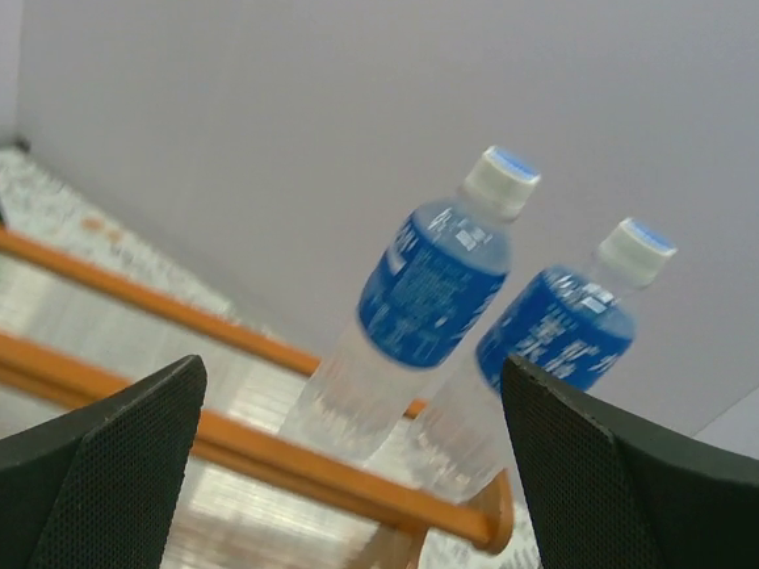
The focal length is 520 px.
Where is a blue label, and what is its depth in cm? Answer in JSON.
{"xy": [424, 298], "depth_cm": 25.7}
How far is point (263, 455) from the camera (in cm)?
30.6
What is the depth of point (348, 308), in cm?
81.0
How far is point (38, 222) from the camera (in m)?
0.801
